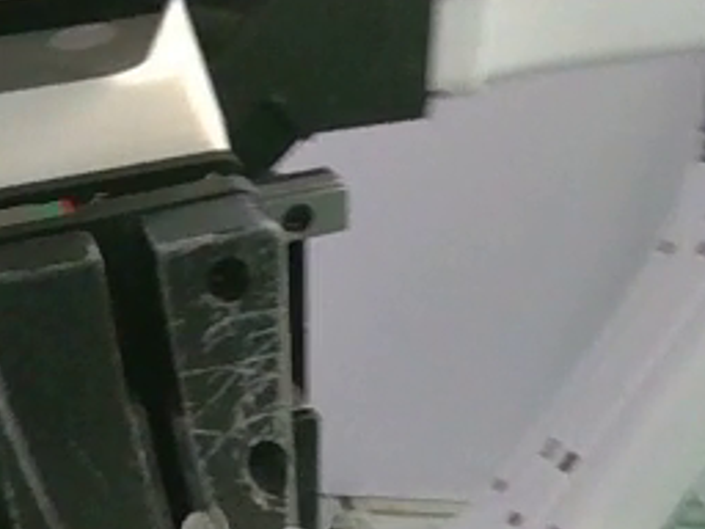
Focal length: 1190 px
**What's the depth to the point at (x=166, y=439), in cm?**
I'd say 19.2 cm.

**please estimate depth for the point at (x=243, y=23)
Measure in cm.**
25.5 cm from the camera.

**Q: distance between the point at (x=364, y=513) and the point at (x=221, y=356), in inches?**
It's about 23.0 in.

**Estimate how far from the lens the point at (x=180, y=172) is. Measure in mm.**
About 201 mm.

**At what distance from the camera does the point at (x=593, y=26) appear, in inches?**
Close to 13.0 in.

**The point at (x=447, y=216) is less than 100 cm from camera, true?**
Yes

